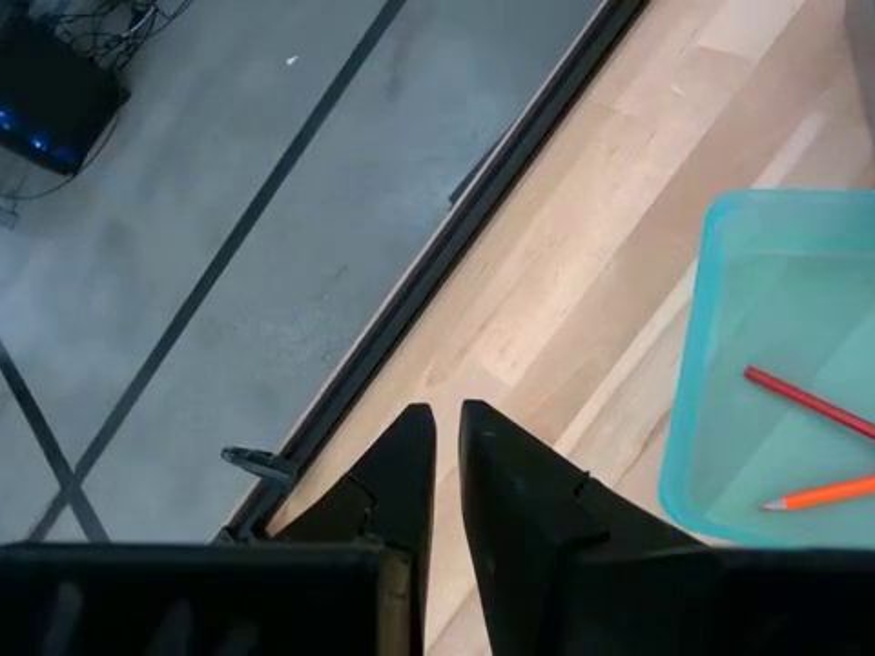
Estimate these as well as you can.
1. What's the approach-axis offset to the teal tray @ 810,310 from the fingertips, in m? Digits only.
0.241
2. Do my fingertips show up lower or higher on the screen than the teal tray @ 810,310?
Lower.
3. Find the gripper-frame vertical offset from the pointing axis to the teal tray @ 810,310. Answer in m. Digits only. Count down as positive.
0.052
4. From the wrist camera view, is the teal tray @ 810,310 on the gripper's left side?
No.
